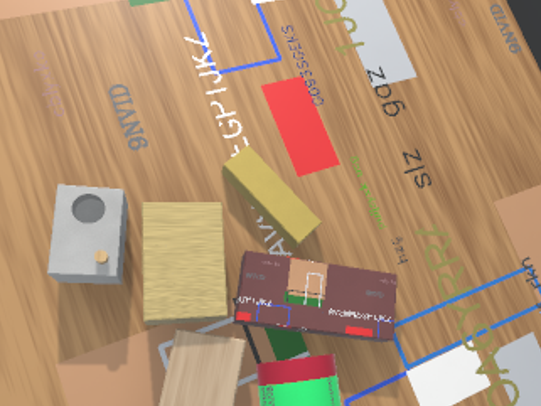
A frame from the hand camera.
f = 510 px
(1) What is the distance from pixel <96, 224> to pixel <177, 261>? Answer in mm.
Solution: 60 mm.
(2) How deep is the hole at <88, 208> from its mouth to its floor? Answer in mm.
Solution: 11 mm.
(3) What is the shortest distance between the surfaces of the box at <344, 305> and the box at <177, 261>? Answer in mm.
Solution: 7 mm.
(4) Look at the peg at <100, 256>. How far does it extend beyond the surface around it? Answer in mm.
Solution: 7 mm.
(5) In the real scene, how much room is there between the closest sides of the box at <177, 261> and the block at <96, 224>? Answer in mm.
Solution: 13 mm.
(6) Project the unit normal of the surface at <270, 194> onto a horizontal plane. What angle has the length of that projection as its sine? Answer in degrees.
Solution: 0°.
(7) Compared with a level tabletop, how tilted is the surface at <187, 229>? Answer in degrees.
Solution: 0°.
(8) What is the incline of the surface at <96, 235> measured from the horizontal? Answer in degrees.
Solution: 0°.
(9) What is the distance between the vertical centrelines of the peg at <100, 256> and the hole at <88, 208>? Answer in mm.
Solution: 36 mm.
